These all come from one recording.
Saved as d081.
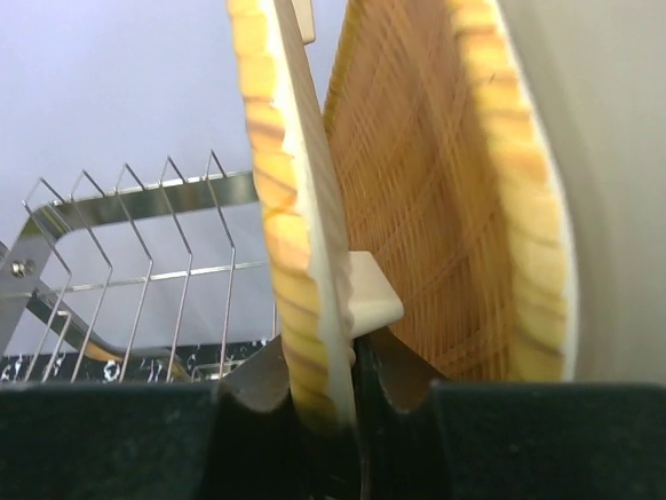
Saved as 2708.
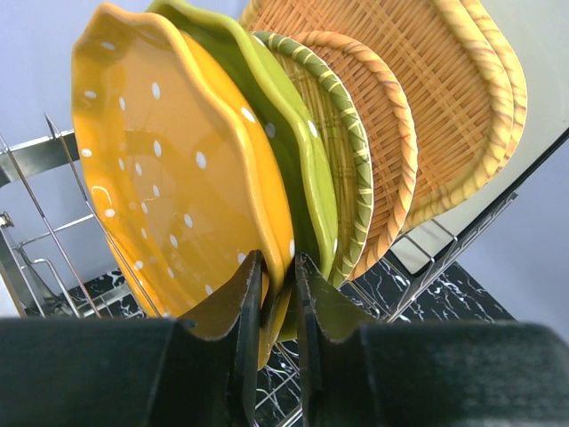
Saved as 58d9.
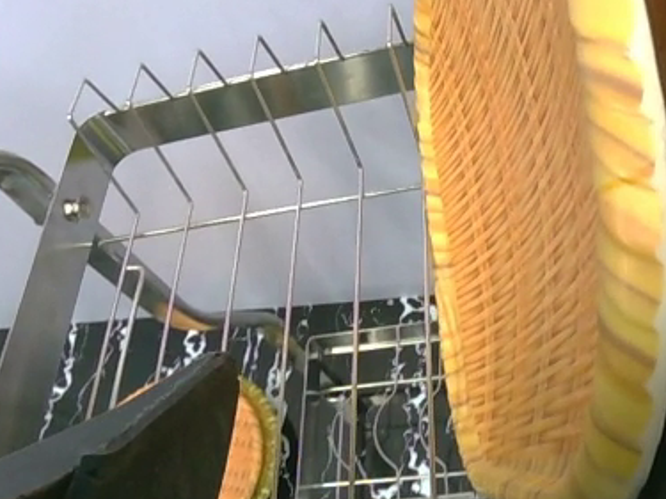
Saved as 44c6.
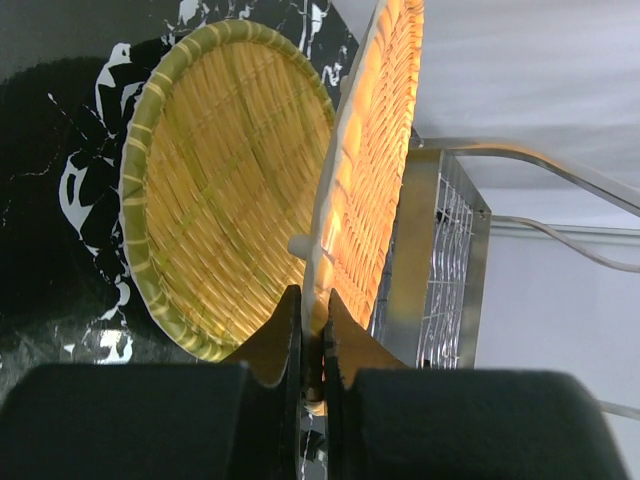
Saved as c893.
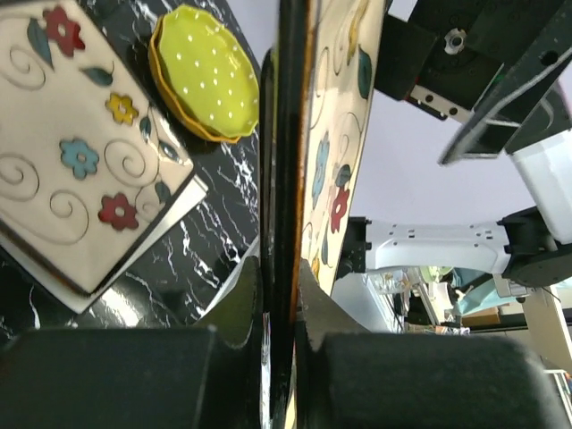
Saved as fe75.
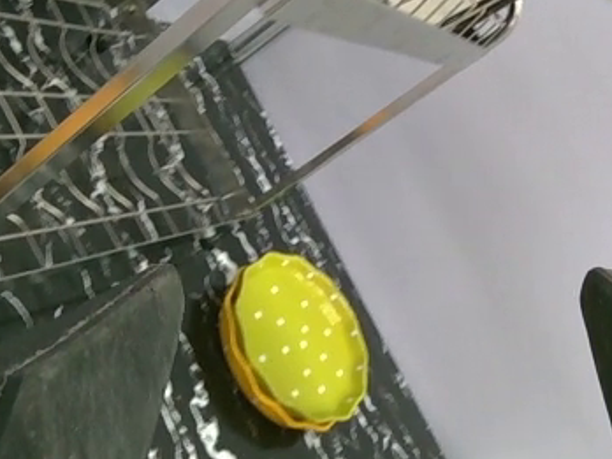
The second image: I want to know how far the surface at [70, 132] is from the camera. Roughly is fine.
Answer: Roughly 0.25 m from the viewpoint.
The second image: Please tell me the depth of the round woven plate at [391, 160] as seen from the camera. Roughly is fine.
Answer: Estimated at 0.20 m.
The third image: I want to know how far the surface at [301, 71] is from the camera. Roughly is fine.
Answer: 0.32 m or so.
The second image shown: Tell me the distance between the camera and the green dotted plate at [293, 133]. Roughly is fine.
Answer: It's 0.13 m away.
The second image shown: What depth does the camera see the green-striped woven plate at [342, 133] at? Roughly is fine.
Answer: Its depth is about 0.17 m.
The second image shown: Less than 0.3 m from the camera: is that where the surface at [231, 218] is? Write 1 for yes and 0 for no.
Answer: 1
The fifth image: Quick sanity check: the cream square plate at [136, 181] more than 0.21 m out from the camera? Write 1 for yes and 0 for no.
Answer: 1
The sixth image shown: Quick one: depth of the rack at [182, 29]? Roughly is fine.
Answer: It's 0.29 m away.
